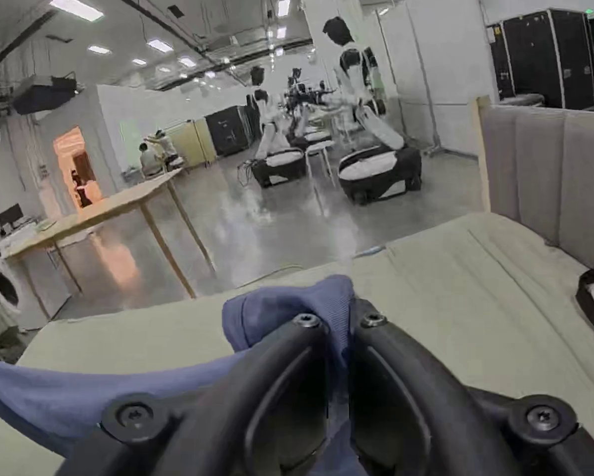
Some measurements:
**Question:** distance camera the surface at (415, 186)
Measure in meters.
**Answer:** Depth: 2.123 m.

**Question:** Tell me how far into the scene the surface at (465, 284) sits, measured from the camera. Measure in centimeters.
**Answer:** The camera is 58.1 cm from the surface at (465, 284).

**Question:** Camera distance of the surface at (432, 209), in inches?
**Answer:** Depth: 72.2 in.

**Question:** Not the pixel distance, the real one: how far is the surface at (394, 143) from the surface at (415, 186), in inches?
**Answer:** 15.4 in

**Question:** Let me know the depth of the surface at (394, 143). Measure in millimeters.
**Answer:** Its depth is about 2103 mm.

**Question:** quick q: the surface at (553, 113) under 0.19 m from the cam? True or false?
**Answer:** false

